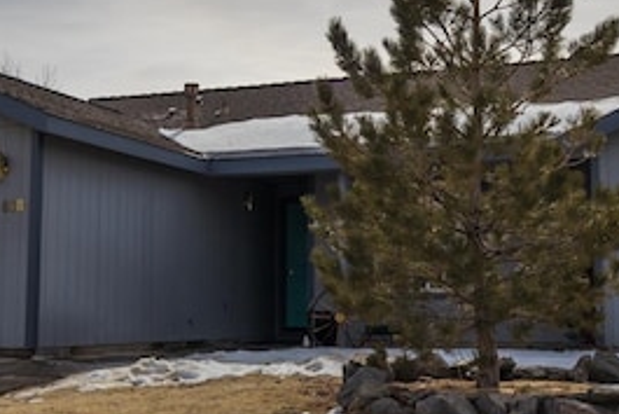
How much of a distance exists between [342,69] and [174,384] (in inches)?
137

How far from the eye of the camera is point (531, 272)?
20.9 ft

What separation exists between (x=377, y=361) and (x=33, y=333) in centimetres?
489

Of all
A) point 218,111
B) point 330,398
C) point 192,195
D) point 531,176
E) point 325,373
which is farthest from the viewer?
point 218,111

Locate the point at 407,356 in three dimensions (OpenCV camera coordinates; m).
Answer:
(0.76, 1.17, 7.17)

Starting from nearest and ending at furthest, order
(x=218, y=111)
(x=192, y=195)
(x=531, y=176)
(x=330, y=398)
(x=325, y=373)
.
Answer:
(x=531, y=176) → (x=330, y=398) → (x=325, y=373) → (x=192, y=195) → (x=218, y=111)

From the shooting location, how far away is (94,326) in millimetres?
11326

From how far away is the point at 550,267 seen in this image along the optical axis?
6342 millimetres

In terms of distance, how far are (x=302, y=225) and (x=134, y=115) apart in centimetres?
433

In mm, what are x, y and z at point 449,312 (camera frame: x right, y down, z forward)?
(1027, 772, 6740)

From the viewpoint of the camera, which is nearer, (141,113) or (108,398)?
(108,398)

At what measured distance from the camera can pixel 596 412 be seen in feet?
19.4

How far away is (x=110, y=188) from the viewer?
1174 cm

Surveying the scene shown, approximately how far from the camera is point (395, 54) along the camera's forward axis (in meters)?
6.56

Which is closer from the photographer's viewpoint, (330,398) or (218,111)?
(330,398)

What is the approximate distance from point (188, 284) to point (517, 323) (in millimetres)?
7410

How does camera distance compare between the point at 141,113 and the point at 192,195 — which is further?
the point at 141,113

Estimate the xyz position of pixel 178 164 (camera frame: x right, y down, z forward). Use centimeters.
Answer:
(-180, -58, 1249)

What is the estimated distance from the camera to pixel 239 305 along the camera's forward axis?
1453 centimetres

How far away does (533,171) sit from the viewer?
614 centimetres

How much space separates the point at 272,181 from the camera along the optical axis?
15.3m

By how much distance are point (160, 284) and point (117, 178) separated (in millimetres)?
1650

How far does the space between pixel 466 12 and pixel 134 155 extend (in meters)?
6.09
